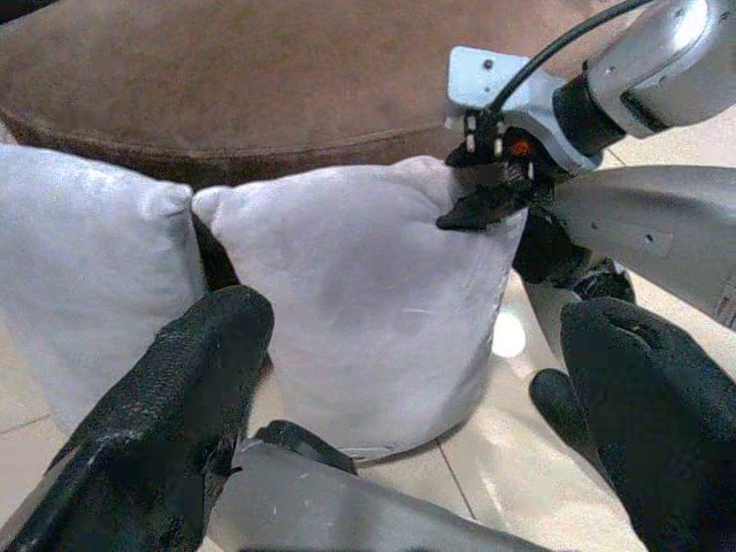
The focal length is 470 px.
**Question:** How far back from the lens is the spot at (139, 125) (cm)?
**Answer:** Around 39.0 cm.

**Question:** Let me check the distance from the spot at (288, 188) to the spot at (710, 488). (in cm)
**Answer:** About 30.6 cm.

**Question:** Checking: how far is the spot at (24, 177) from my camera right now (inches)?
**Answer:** The spot at (24, 177) sits about 14.5 in away.

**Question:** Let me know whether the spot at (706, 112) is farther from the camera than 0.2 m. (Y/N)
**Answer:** Y

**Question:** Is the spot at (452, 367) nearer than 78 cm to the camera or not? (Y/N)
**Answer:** Y

